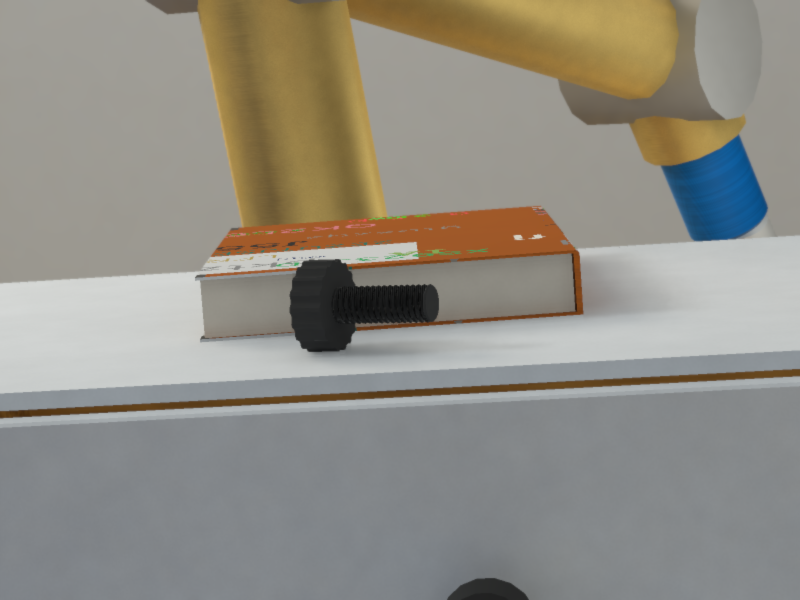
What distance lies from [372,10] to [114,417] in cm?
63.6

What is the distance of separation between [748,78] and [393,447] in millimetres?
998

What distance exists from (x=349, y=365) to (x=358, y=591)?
0.225ft

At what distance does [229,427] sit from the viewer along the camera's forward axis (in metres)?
0.686

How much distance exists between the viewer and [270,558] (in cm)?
68.9

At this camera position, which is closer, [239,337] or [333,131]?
[239,337]

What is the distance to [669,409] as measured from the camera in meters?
0.670

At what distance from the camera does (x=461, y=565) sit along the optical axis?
2.239 ft

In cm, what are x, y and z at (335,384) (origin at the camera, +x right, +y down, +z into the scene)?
(-1.9, 2.5, 69.2)

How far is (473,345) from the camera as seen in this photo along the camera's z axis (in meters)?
0.733

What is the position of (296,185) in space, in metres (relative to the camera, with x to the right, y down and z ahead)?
(-0.053, -0.059, 1.218)

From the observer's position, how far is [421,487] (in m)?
0.681

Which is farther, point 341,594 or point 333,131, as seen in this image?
point 333,131

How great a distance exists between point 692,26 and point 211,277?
0.841 m

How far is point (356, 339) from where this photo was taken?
0.766 metres

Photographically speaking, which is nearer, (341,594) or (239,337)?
(341,594)

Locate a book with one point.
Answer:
(397, 250)

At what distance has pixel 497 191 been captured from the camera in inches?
180.94
